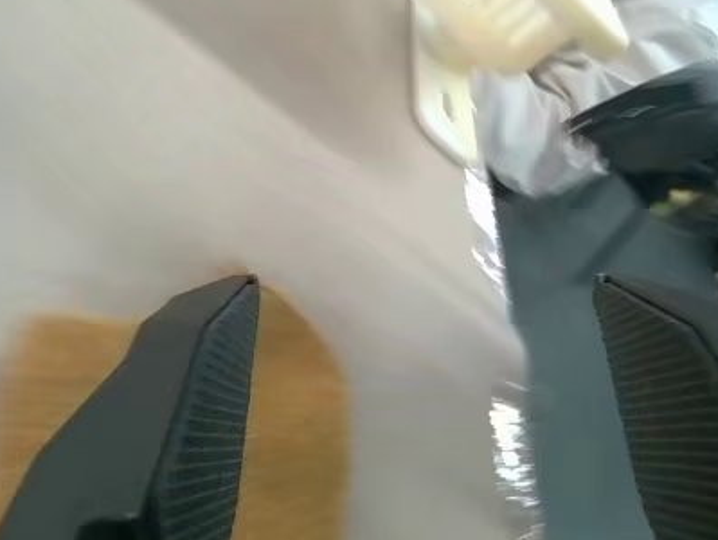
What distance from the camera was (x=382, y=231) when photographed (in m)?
0.27

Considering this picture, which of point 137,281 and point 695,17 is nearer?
point 137,281

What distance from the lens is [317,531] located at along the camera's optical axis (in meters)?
0.17

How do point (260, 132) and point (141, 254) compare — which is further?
point (260, 132)

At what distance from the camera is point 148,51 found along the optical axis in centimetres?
22.4

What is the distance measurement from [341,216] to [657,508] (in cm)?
18.1

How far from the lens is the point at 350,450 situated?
0.19 metres

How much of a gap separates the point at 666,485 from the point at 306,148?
200mm

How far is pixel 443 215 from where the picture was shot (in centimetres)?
30.9

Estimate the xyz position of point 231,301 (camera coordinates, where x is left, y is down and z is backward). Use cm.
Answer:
(1.6, 0.4, -8.8)

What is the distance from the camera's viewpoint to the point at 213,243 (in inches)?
7.81

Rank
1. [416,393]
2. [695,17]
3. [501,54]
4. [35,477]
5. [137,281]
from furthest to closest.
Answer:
[695,17] > [501,54] > [416,393] > [137,281] > [35,477]

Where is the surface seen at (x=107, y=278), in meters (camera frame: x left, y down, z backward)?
(0.059, 0.002, -0.166)

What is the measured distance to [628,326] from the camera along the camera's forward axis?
0.306 ft

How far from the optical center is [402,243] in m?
0.27

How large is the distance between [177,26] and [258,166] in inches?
2.32

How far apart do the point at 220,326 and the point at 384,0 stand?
34.4 cm
